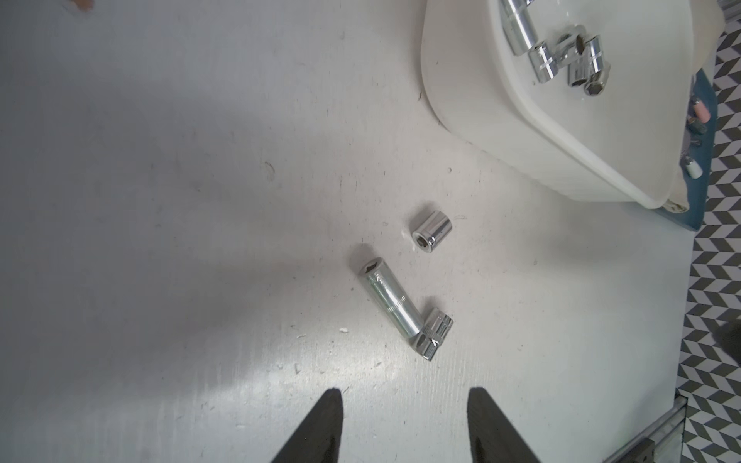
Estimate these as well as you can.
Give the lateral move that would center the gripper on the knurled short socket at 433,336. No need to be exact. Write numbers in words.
right: three centimetres
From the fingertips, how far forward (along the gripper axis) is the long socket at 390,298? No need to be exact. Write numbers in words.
six centimetres
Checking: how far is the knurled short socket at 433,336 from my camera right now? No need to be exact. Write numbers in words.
seventeen centimetres
